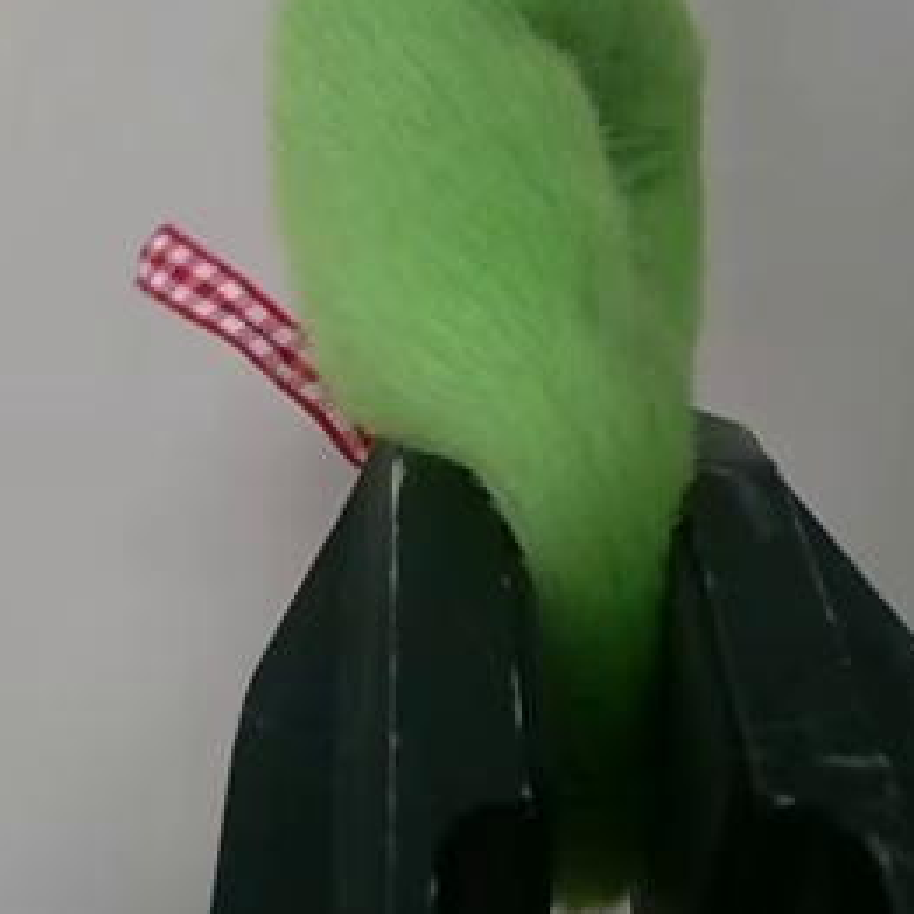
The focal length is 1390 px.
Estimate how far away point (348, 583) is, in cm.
6.9
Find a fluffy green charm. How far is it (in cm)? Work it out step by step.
Pixel: (488, 57)
Edge pixels: (313, 348), (695, 348)
Apparent span = 695 - 313 = 382 px
True span ≈ 2.2 cm
Distance from the camera = focal length · true span / apparent span = 1390 · 2.2 / 382 = 8.0 cm
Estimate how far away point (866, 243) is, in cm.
16.1
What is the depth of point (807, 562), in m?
0.072
